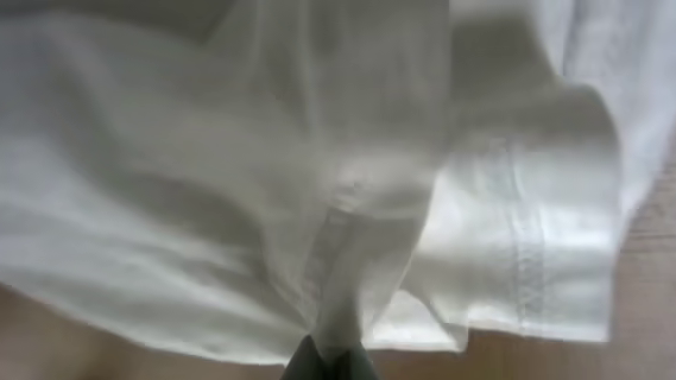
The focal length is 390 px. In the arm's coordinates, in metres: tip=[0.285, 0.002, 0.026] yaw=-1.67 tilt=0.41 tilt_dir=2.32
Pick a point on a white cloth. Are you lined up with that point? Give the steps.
White cloth: at (438, 194)
Going straight down, the gripper lands at: (364, 247)
Error right in the picture ~ 0.018 m
Error up in the picture ~ 0.021 m
Picture right, in the arm's axes = (cos(yaw), sin(yaw)) = (cos(-1.67), sin(-1.67)) = (-0.099, -0.995)
Picture up, in the arm's axes = (-sin(yaw), cos(yaw)) = (0.995, -0.099)
Move = error right * picture right + error up * picture up = 0.018 * (-0.099, -0.995) + 0.021 * (0.995, -0.099) = (0.019, -0.020) m
New position = tip + move = (0.285, 0.002) + (0.019, -0.020) = (0.304, -0.018) m
Distance to move = sqrt(0.019**2 + (-0.020)**2) = 0.028 m
Lined up (within 0.02 m)? 0.028 >= 0.02, so no
